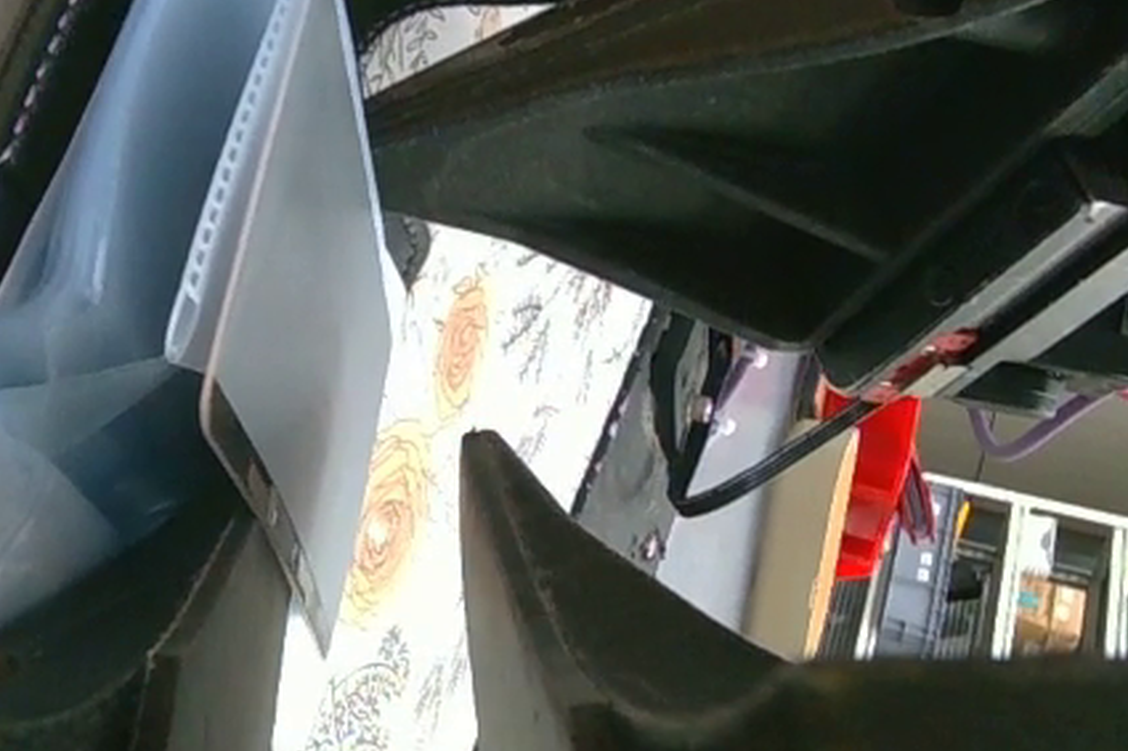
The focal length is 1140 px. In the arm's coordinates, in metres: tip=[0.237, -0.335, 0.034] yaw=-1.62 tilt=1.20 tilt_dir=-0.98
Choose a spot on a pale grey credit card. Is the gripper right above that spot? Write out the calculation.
Pale grey credit card: pixel (287, 285)
Where the gripper would land: (334, 430)
Offset right in the picture ≈ -0.021 m
Offset up in the picture ≈ 0.026 m
Picture right, in the arm's axes = (cos(yaw), sin(yaw)) = (cos(-1.62), sin(-1.62)) = (-0.049, -0.999)
Picture up, in the arm's axes = (-sin(yaw), cos(yaw)) = (0.999, -0.049)
Move = offset right * picture right + offset up * picture up = -0.021 * (-0.049, -0.999) + 0.026 * (0.999, -0.049) = (0.027, 0.020) m
New position = tip + move = (0.237, -0.335) + (0.027, 0.020) = (0.264, -0.315) m
Distance to move = sqrt(0.027^2 + 0.020^2) = 0.034 m
Lined up (within 0.02 m)? 0.034 >= 0.02, so no
